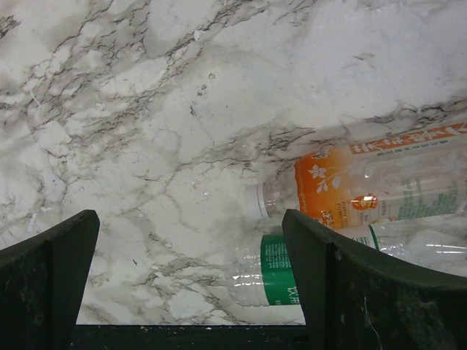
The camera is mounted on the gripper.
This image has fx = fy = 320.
Q1. Along the direction of approach, how far does the bottle at (431, 171) lie ahead of the tips? (in centimetres) Round it.
A1. 5 cm

Q2. Sideways move to line up with the bottle at (431, 171), please. (in centimetres) Round it.
A2. 16 cm to the right

